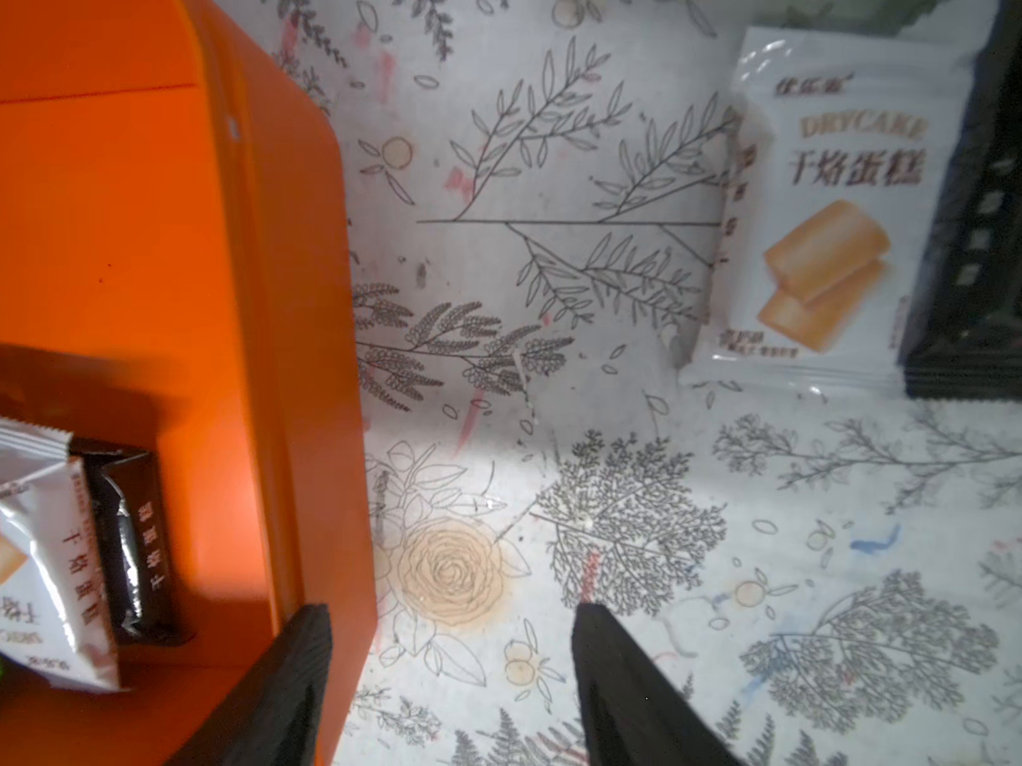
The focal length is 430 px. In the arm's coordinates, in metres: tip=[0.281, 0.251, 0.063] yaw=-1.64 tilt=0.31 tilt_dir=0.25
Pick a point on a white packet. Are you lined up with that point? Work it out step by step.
White packet: at (826, 225)
Spot straight below the gripper: (468, 519)
Error right in the image: about 0.086 m
Error up in the image: about 0.084 m
Image right, in the arm's axes = (cos(yaw), sin(yaw)) = (cos(-1.64), sin(-1.64)) = (-0.069, -0.998)
Image up, in the arm's axes = (-sin(yaw), cos(yaw)) = (0.998, -0.069)
Move = error right * image right + error up * image up = 0.086 * (-0.069, -0.998) + 0.084 * (0.998, -0.069) = (0.078, -0.092) m
Target = tip + move = (0.281, 0.251) + (0.078, -0.092) = (0.359, 0.159) m
Length of the move = sqrt(0.078^2 + (-0.092)^2) = 0.121 m
Lined up (within 0.02 m)? 0.121 >= 0.02, so no
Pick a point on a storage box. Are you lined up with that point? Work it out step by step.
Storage box: at (110, 232)
Spot straight below the gripper: (468, 519)
Error right in the image: about -0.112 m
Error up in the image: about 0.086 m
Image right, in the arm's axes = (cos(yaw), sin(yaw)) = (cos(-1.64), sin(-1.64)) = (-0.069, -0.998)
Image up, in the arm's axes = (-sin(yaw), cos(yaw)) = (0.998, -0.069)
Move = error right * image right + error up * image up = -0.112 * (-0.069, -0.998) + 0.086 * (0.998, -0.069) = (0.094, 0.106) m
Target = tip + move = (0.281, 0.251) + (0.094, 0.106) = (0.375, 0.357) m
Length of the move = sqrt(0.094^2 + 0.106^2) = 0.142 m
Lined up (within 0.02 m)? 0.142 >= 0.02, so no
